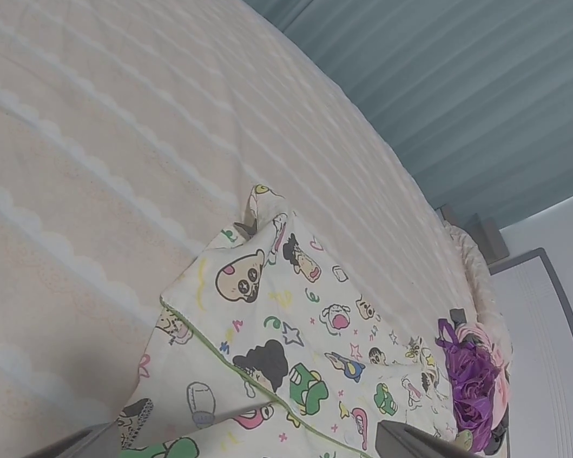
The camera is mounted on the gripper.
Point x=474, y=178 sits 1.579 m from the camera.
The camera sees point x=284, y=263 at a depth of 0.299 m.
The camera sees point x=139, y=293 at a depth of 0.177 m.
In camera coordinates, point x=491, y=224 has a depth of 1.704 m.
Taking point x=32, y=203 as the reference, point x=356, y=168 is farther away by 0.534 m.
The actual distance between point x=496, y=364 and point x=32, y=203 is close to 1.055 m.
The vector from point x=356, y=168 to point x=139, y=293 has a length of 0.606 m.
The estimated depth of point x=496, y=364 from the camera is 0.680 m.
